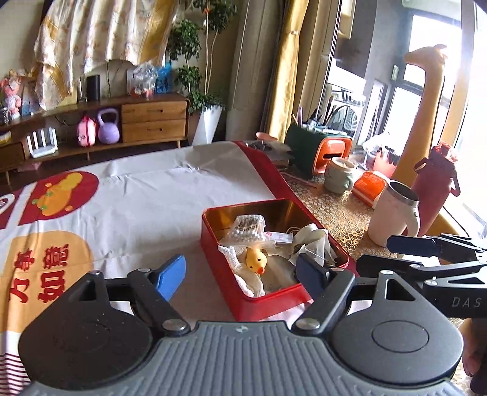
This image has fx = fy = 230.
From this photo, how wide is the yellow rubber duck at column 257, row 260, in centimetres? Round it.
3 centimetres.
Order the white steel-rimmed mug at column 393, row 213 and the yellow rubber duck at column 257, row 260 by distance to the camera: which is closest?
The yellow rubber duck.
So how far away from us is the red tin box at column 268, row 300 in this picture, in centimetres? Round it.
24 centimetres.
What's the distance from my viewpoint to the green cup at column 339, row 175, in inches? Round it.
22 inches.
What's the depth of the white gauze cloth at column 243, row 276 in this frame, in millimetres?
276 millimetres.
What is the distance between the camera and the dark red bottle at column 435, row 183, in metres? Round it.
0.36 metres.
